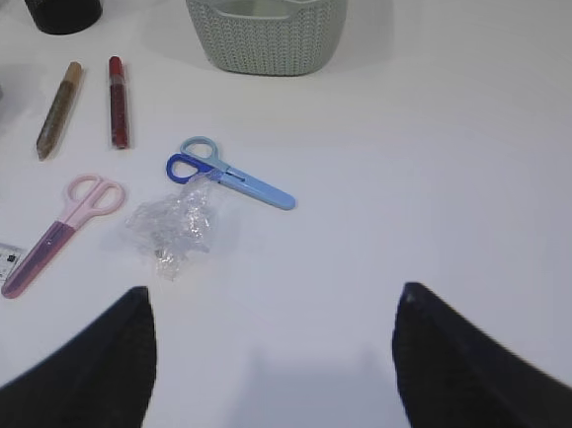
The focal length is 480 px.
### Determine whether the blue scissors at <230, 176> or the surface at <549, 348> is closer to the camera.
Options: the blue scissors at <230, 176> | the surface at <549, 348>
the surface at <549, 348>

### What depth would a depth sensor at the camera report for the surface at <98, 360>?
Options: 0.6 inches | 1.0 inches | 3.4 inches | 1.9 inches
3.4 inches

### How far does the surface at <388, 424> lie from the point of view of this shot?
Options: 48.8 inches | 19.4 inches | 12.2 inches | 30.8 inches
12.2 inches

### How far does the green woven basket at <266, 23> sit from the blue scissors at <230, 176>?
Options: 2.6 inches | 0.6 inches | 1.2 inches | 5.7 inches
5.7 inches

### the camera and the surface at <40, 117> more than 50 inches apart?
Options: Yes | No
No

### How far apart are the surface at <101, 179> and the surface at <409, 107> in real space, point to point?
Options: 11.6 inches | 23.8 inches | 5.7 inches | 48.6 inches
11.6 inches

